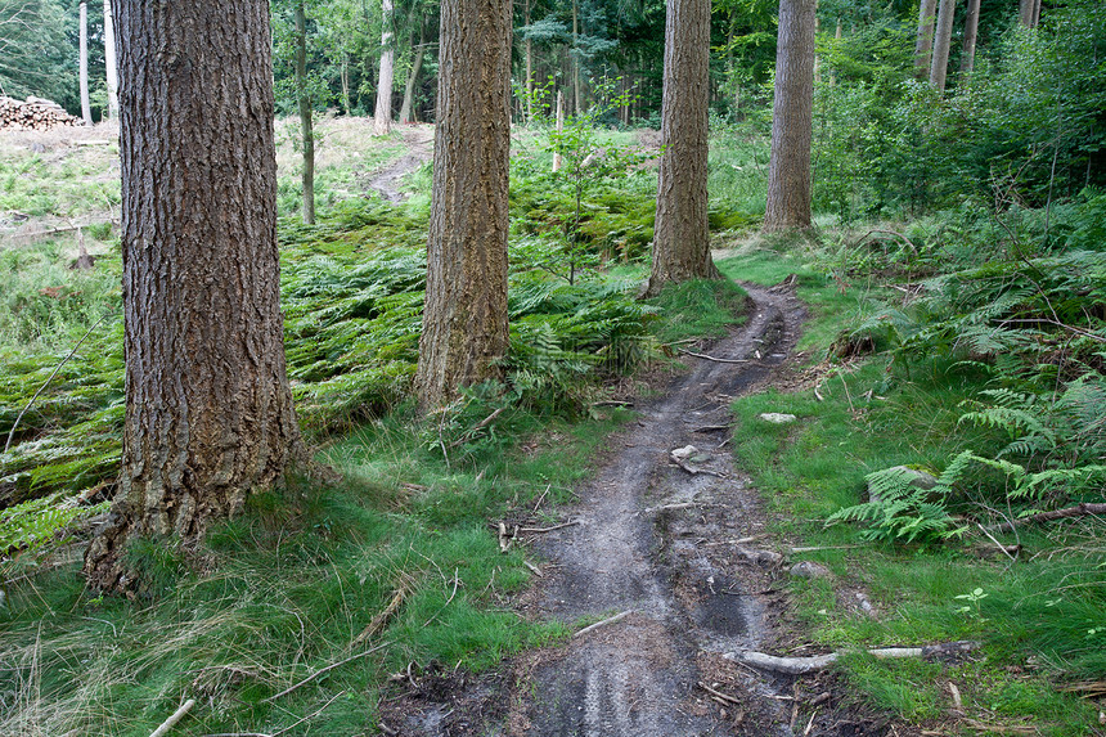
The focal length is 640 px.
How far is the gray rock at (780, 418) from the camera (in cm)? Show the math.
Edge pixels: (760, 418), (796, 418)
Physical size ≈ 32.4 cm
Apparent size = 796 − 760 = 36 px
Depth = focal length × physical size ÷ apparent size = 640 × 32.4 ÷ 36 = 576.0 cm
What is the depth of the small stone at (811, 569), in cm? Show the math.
Edge pixels: (790, 569), (833, 574)
Physical size ≈ 24.2 cm
Apparent size = √((833 − 790)² + (574 − 569)²) = 43 px
Depth = focal length × physical size ÷ apparent size = 640 × 24.2 ÷ 43 = 360.2 cm
